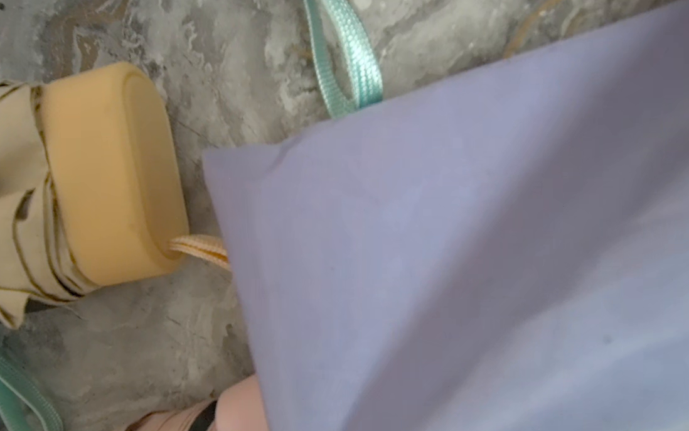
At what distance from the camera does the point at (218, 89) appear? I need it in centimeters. about 12.4 centimeters
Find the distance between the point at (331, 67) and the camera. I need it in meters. about 0.118 meters
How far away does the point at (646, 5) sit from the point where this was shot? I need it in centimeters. about 10.8 centimeters
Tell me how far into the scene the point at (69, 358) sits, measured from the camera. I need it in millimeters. about 135 millimeters
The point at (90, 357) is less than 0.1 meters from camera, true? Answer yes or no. no
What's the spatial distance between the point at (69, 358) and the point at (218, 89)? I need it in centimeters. about 9.9 centimeters
